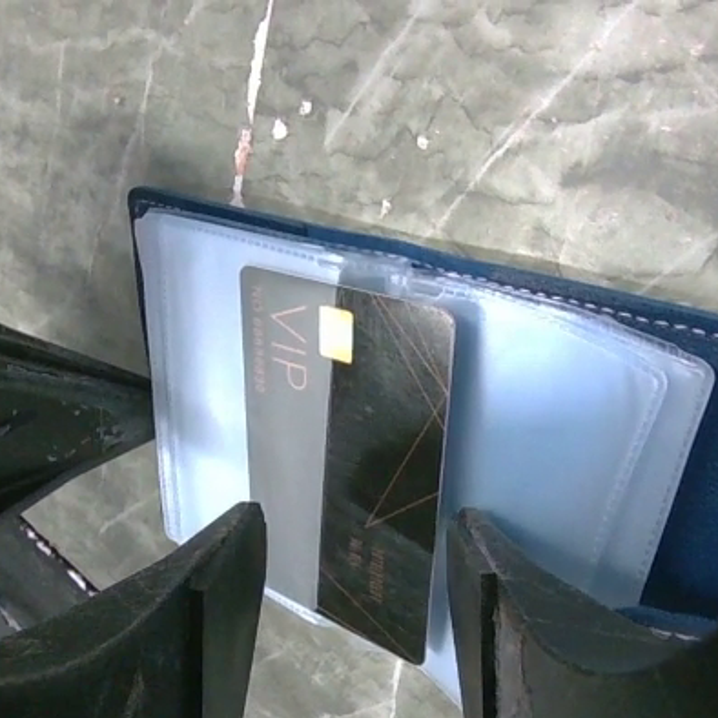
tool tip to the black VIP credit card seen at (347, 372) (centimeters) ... 2.9
